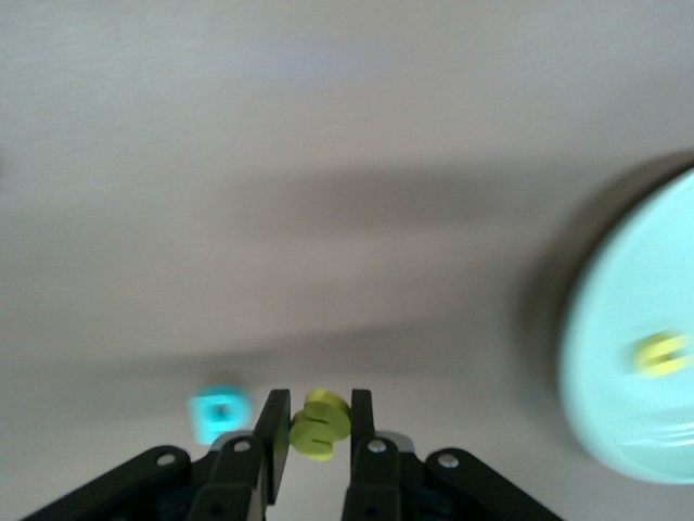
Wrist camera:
12 cm: is the spot at (389, 372) farther than that from the camera? Write 1 for yes and 0 for no.
1
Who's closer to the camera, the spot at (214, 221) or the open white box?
can't see any open white box
Estimate the camera's range to the spot at (86, 505). I need it in centimetres. Just the number.
9.4
Give me the range from the camera to the green plate. I need it in centimetres. Just the number.
23.7
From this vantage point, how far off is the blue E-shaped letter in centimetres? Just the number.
no blue E-shaped letter in view
